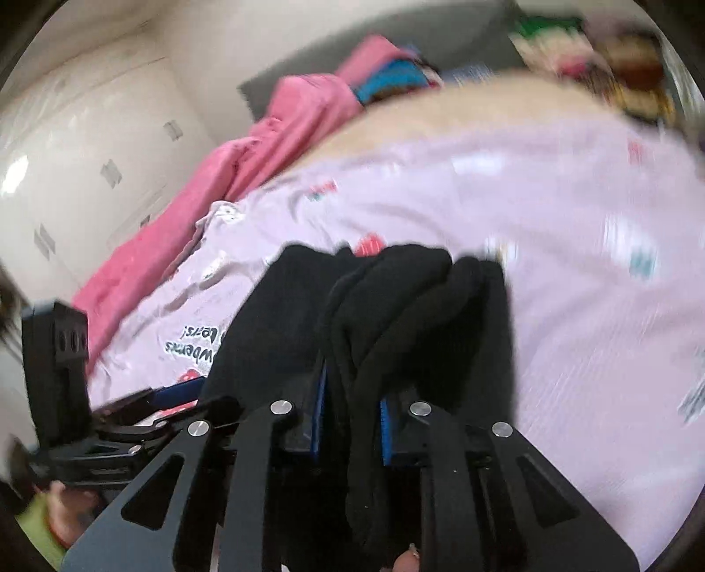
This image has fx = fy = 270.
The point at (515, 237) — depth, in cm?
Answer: 22.0 cm.
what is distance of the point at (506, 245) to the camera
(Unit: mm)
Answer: Maybe 218 mm.
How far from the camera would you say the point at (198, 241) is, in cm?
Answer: Around 66.2 cm.
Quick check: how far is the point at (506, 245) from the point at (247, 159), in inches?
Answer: I get 38.2 in.
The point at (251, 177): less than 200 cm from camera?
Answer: yes
